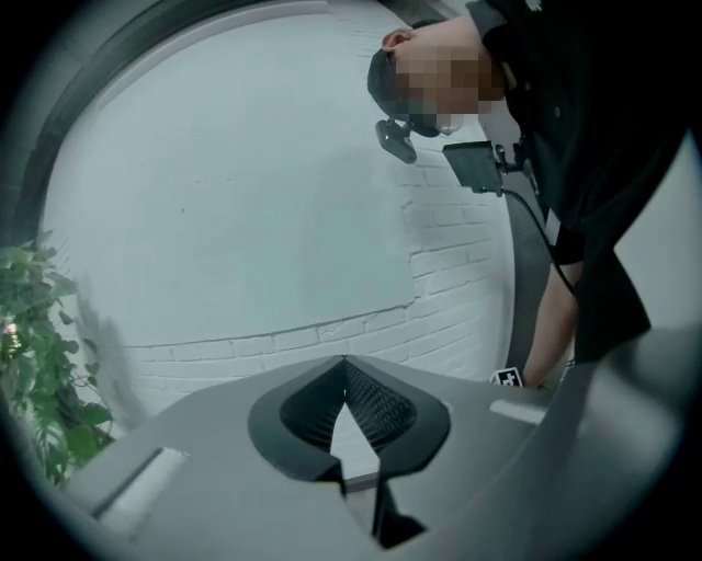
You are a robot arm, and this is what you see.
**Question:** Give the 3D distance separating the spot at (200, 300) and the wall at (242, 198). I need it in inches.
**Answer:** 11.0

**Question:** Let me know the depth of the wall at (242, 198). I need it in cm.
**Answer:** 33.4

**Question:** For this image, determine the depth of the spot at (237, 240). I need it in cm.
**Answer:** 34.2

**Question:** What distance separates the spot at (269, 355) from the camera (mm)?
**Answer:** 382

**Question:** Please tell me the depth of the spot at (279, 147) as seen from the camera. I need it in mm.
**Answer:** 334

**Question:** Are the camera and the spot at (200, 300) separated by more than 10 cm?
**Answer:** Yes.

